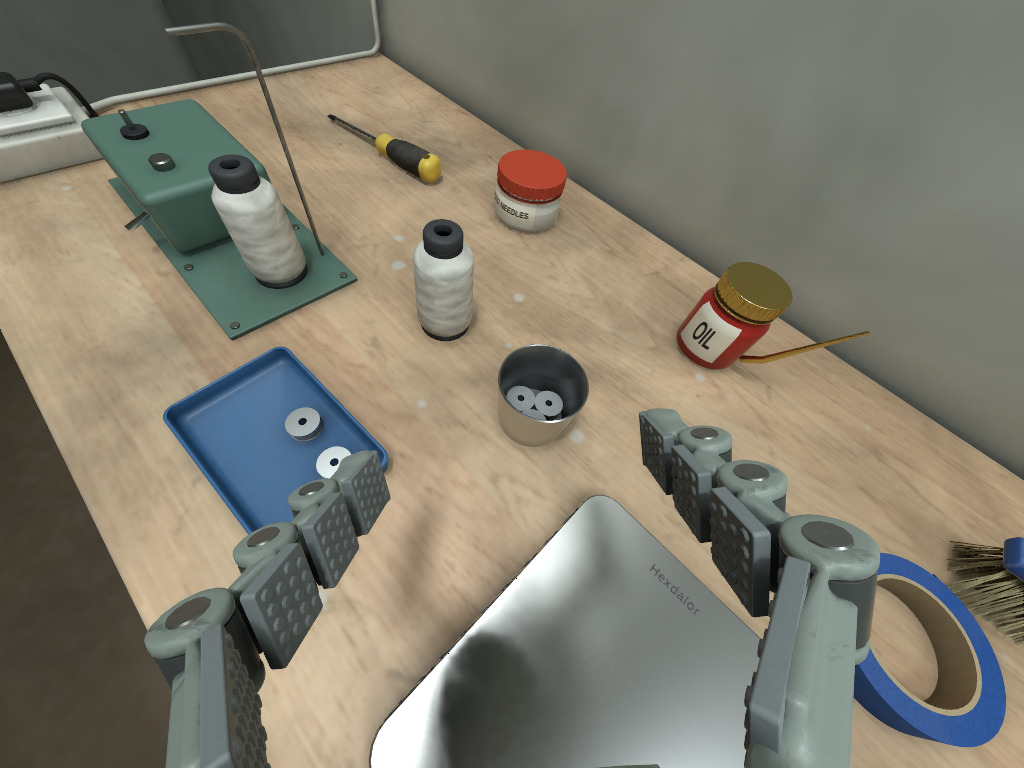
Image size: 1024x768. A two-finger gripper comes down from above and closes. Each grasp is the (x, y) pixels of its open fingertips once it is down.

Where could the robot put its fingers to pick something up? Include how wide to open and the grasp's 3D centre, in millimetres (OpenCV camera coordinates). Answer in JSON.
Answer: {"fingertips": [[409, 277], [477, 255]], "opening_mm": 63, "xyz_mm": [-56, -99, 325]}

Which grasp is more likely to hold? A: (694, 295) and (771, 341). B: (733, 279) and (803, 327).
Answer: A

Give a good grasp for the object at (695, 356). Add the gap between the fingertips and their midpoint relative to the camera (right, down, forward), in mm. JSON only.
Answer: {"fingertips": [[712, 277], [761, 344]], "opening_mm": 86, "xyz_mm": [215, -72, 372]}

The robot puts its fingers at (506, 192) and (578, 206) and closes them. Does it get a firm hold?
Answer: No

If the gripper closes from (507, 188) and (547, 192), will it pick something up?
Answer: No

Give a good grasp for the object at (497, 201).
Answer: [[492, 185], [563, 199]]

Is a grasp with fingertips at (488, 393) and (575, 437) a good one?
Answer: Yes

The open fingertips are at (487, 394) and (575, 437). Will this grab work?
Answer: Yes

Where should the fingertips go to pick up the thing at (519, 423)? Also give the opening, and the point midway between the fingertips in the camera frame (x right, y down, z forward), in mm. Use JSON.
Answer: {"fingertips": [[484, 397], [578, 432]], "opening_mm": 90, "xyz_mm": [17, 28, 347]}

